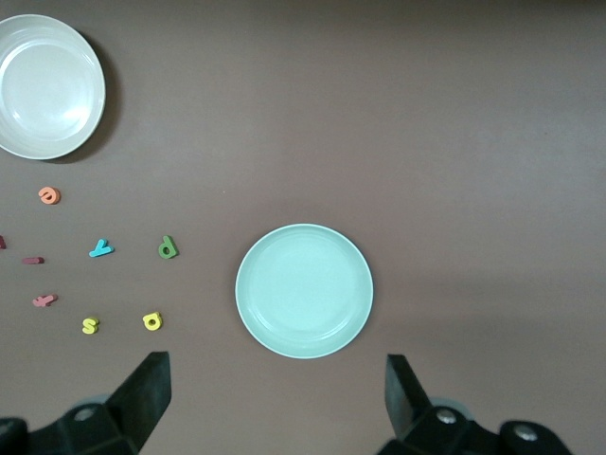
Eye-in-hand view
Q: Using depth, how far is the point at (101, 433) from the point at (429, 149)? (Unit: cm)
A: It's about 51.8 centimeters.
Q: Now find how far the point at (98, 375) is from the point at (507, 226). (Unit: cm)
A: approx 67.1 centimeters
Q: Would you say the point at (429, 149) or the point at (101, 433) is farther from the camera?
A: The point at (429, 149), by depth.
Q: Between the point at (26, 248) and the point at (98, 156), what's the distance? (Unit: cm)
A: Close to 18.7 centimeters.
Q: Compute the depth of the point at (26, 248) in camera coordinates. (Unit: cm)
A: Depth: 56.5 centimeters.
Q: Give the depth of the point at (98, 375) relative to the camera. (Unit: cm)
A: 57.9 centimeters from the camera.
